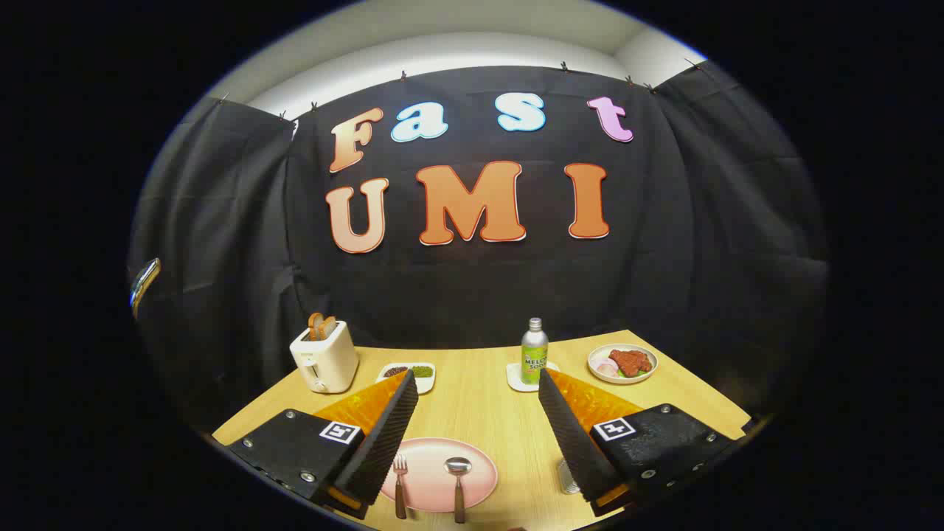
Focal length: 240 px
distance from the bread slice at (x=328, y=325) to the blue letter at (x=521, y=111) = 1.009 meters
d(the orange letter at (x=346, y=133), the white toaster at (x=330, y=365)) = 0.990 meters
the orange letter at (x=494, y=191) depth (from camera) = 0.751 meters
